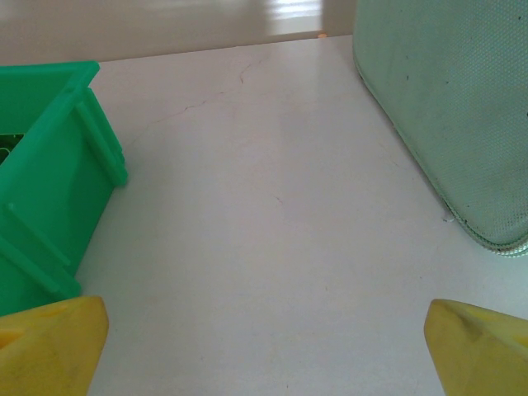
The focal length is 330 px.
In the wrist camera frame, the gripper points at the mint-green case @ (445, 108) by going up.
The separation between the fingertips and the hairline crack @ (217, 94) measures 0.262 metres.
Along where the gripper points, the separation between its tips and the mint-green case @ (445, 108) is 0.127 metres.
For the fingers to line up with the mint-green case @ (445, 108), the hand should shift 0.106 metres to the right.
